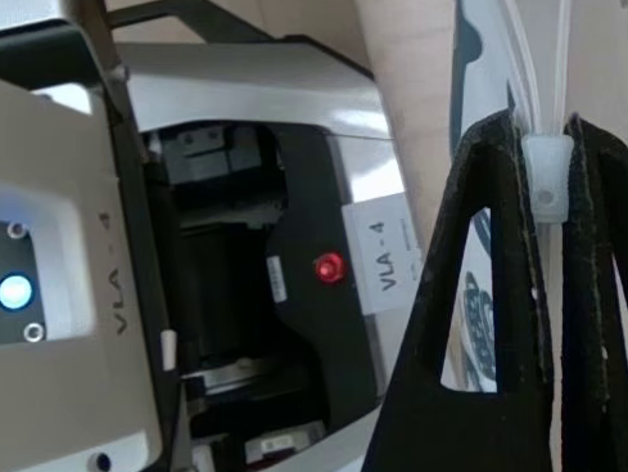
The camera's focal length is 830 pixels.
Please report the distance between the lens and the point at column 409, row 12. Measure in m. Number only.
0.261
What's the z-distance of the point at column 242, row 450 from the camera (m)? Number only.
0.875
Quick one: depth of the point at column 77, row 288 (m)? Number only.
0.405
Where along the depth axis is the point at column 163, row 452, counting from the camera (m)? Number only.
0.450
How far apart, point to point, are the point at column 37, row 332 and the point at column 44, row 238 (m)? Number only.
0.063
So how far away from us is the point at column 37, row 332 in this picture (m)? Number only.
0.457
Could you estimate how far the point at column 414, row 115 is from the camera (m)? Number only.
0.264
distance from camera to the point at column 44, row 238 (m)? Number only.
0.417
